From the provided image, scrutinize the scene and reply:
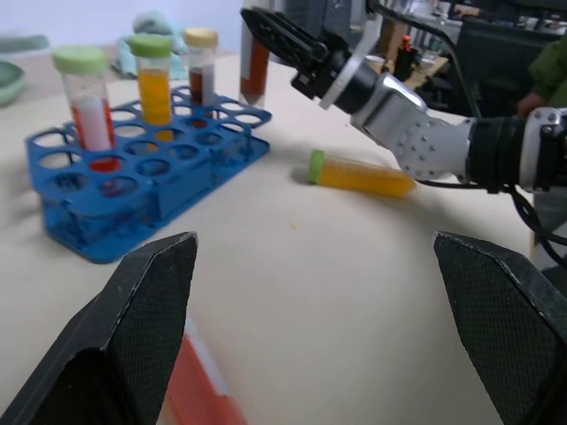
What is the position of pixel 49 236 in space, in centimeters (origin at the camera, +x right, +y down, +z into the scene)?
(-18.0, 1.8, 26.5)

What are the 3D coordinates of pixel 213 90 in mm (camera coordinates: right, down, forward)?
(-78, -137, 386)

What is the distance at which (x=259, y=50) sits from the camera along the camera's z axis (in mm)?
325

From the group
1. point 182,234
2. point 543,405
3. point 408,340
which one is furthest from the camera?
point 408,340

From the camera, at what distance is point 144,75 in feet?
1.014

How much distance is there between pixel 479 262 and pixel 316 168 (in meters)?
0.289

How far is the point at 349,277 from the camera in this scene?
0.266 metres

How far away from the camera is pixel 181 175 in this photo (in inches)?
11.31

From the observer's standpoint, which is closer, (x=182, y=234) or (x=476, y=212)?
(x=182, y=234)

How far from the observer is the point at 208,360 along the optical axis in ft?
0.593

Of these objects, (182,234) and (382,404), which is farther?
(382,404)

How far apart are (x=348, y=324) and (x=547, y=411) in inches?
6.87

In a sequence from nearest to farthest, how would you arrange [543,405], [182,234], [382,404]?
[543,405] < [182,234] < [382,404]

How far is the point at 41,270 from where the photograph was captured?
0.238m

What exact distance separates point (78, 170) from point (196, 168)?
90mm

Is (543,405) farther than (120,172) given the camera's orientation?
No

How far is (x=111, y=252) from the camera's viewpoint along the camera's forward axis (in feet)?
0.829

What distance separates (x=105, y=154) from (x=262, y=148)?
0.591 ft

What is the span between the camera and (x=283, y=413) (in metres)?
0.181

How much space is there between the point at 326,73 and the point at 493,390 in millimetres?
290

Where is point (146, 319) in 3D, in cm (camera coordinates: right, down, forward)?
(-2.7, 2.1, 6.9)

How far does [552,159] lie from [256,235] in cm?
23.5

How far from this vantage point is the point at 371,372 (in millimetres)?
205
